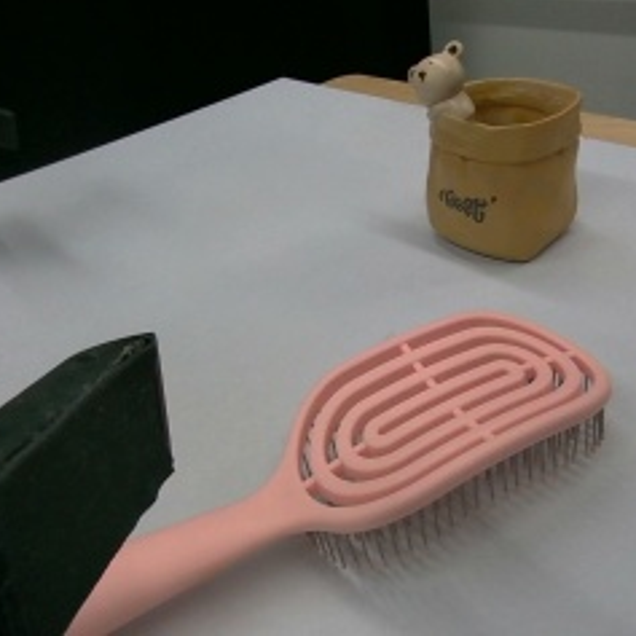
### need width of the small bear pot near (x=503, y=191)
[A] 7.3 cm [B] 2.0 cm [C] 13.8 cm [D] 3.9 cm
A

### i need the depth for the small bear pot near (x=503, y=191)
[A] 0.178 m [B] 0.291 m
B

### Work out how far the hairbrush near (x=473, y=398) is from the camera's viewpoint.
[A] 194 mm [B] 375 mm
A

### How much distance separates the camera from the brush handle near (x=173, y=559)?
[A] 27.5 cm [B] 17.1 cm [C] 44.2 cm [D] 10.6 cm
B

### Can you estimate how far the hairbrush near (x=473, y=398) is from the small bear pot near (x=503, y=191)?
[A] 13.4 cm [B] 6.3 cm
A

